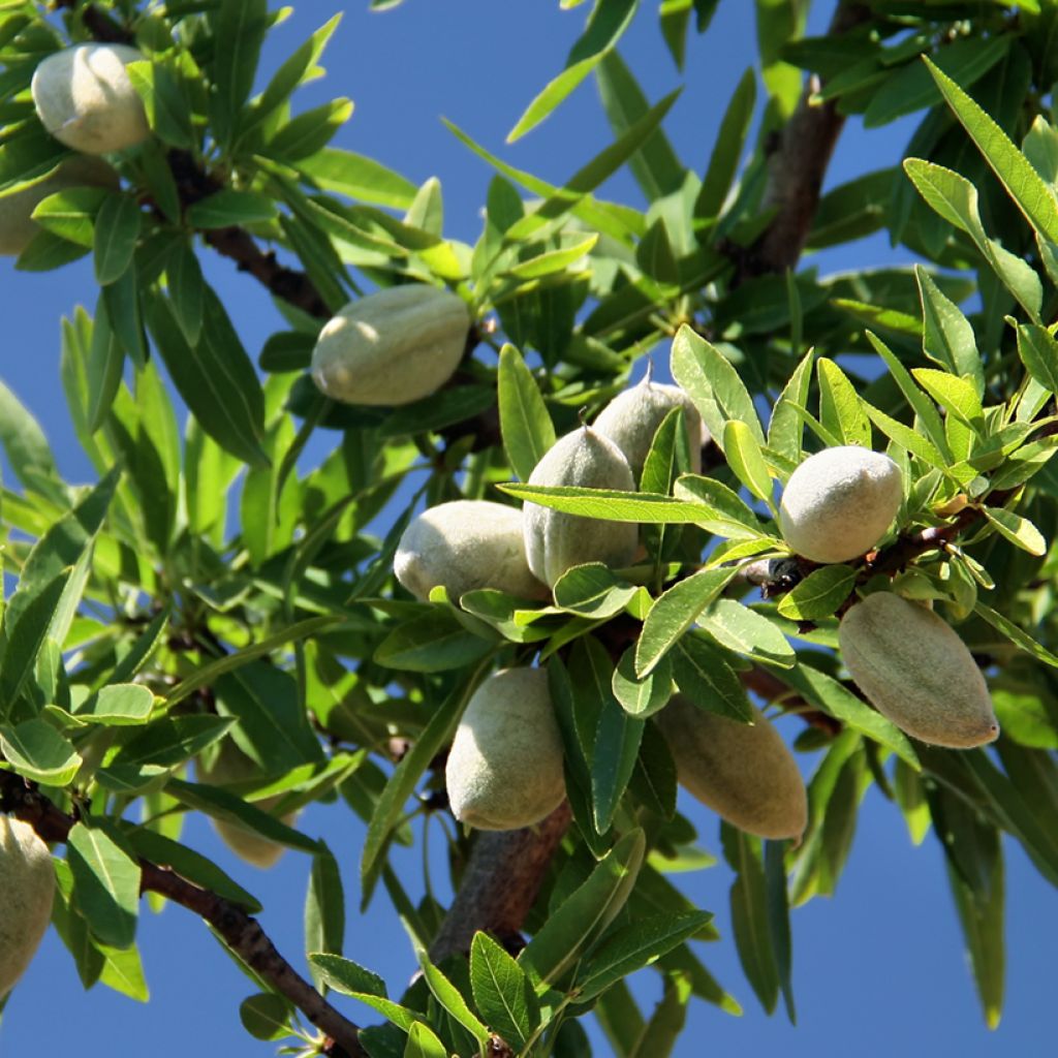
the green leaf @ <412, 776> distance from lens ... 59cm
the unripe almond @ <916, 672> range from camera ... 51cm
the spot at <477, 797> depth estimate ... 56cm
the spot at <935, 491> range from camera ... 52cm
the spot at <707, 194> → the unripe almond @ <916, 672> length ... 29cm
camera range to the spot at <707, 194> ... 77cm
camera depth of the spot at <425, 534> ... 58cm
